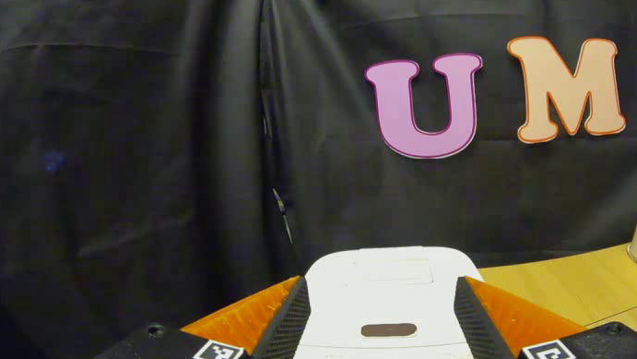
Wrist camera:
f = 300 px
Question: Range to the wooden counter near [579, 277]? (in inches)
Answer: 16.7

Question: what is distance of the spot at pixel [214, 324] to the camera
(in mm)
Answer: 106

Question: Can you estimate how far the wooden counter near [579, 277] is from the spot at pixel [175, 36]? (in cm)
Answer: 107.3

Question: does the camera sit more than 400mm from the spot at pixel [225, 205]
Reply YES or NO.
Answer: YES

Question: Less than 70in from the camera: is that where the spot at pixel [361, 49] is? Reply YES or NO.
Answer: YES

